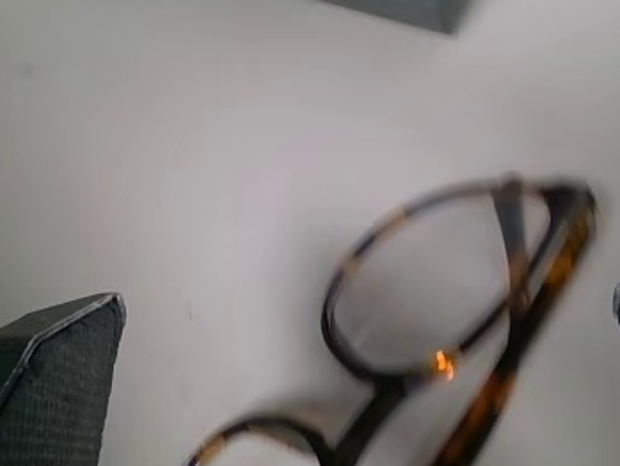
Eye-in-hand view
Please report the distance between the lens and the surface at 185,273.
(A) 11 inches
(B) 7 inches
(C) 19 inches
Answer: B
Say the depth of the surface at 338,447.
(A) 3 inches
(B) 6 inches
Answer: B
Camera-to-surface at 580,208 range?
(A) 9 inches
(B) 4 inches
(C) 2 inches
(D) 6 inches
Answer: D
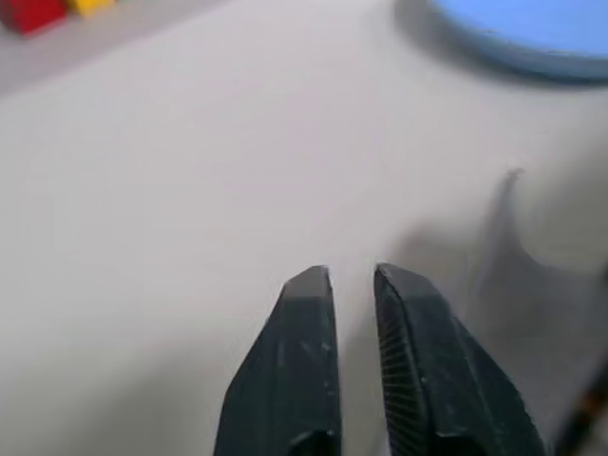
Please report the distance between the lens and the surface at 146,12.
(A) 9 inches
(B) 16 inches
Answer: B
Say the depth of the surface at 433,69.
(A) 26 inches
(B) 58 inches
(C) 12 inches
(D) 5 inches
Answer: C
Camera-to-surface at 19,56 range?
(A) 8 inches
(B) 15 inches
Answer: B
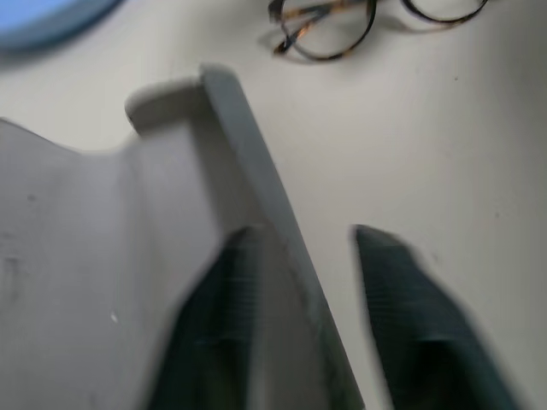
Please report the distance between the lens and the surface at 126,180.
(A) 19 inches
(B) 12 inches
(C) 4 inches
(D) 7 inches
Answer: D
Say the depth of the surface at 364,251.
(A) 3 inches
(B) 2 inches
Answer: A
Camera-to-surface at 8,248 range?
(A) 6 inches
(B) 1 inch
(C) 3 inches
Answer: A
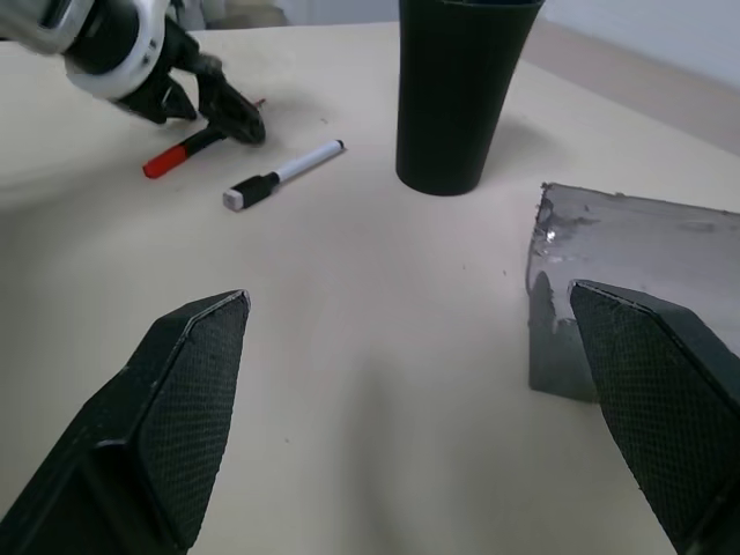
Please report the distance between the lens and the surface at 383,201.
(A) 45 inches
(B) 88 inches
(C) 23 inches
(D) 12 inches
Answer: D
Say the depth of the surface at 29,38.
(A) 5 inches
(B) 14 inches
(C) 9 inches
(D) 22 inches
Answer: C
Camera-to-surface at 94,82 range?
(A) 3 inches
(B) 18 inches
(C) 10 inches
(D) 6 inches
Answer: C
